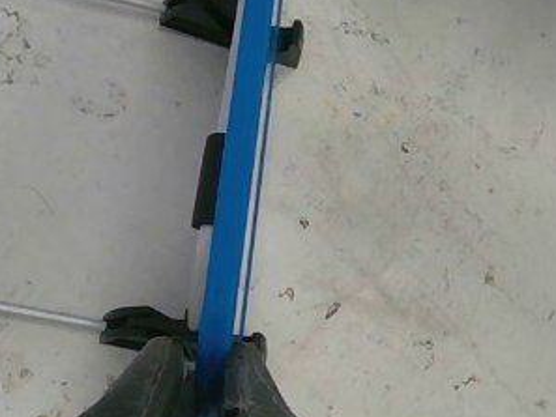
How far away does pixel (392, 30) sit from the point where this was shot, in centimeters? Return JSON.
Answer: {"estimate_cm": 45.7}
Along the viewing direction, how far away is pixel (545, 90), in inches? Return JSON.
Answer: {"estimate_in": 19.2}
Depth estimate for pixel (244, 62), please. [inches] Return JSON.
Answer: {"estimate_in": 6.0}
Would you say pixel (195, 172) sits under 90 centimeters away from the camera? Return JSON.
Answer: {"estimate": true}
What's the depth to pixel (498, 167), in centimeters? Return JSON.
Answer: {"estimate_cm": 45.6}
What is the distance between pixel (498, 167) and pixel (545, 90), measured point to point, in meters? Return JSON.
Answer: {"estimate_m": 0.066}
